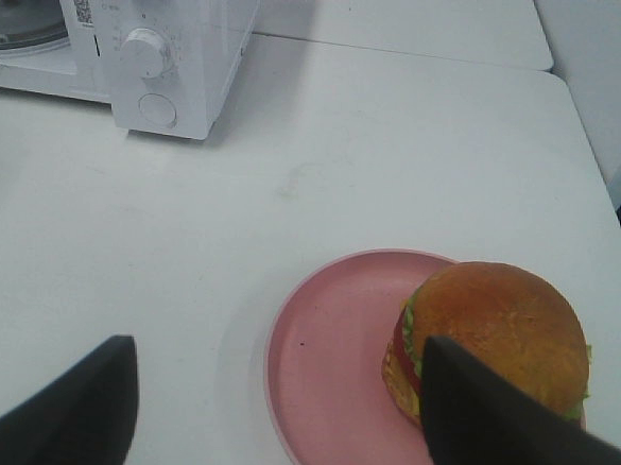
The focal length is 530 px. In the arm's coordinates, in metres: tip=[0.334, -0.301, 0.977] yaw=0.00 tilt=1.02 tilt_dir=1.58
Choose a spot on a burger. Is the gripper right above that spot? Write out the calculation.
Burger: pixel (494, 324)
Where the gripper would land: below the image
Error right in the image ≈ 0.124 m
Error up in the image ≈ 0.095 m
Image right, in the arm's axes = (cos(yaw), sin(yaw)) = (cos(0.00), sin(0.00)) = (1.000, 0.000)
Image up, in the arm's axes = (-sin(yaw), cos(yaw)) = (0.000, 1.000)
Move = error right * image right + error up * image up = 0.124 * (1.000, 0.000) + 0.095 * (0.000, 1.000) = (0.124, 0.095) m
Goal = tip + move = (0.334, -0.301) + (0.124, 0.095) = (0.458, -0.206) m
Distance to move = sqrt(0.124^2 + 0.095^2) = 0.156 m
Lined up (within 0.02 m)? 0.156 >= 0.02, so no
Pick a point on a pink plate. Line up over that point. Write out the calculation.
Pink plate: pixel (328, 393)
Where the gripper would land: below the image
Error right in the image ≈ 0.037 m
Error up in the image ≈ 0.088 m
Image right, in the arm's axes = (cos(yaw), sin(yaw)) = (cos(0.00), sin(0.00)) = (1.000, 0.000)
Image up, in the arm's axes = (-sin(yaw), cos(yaw)) = (0.000, 1.000)
Move = error right * image right + error up * image up = 0.037 * (1.000, 0.000) + 0.088 * (0.000, 1.000) = (0.037, 0.088) m
Goal = tip + move = (0.334, -0.301) + (0.037, 0.088) = (0.371, -0.213) m
Distance to move = sqrt(0.037^2 + 0.088^2) = 0.095 m
Lined up already (within 0.02 m)? 0.095 >= 0.02, so no
